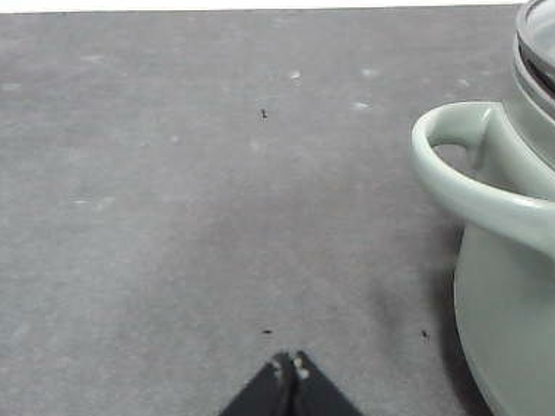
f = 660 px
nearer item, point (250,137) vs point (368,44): point (250,137)
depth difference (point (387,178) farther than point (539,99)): 9 in
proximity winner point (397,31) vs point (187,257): point (187,257)
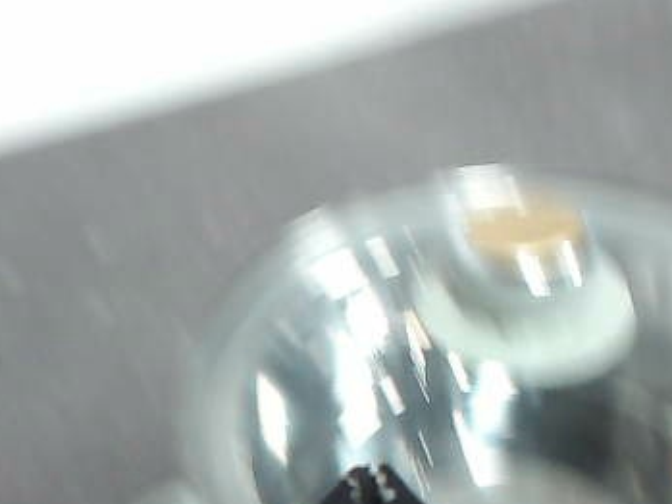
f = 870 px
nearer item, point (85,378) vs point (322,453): point (322,453)
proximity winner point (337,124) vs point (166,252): point (166,252)
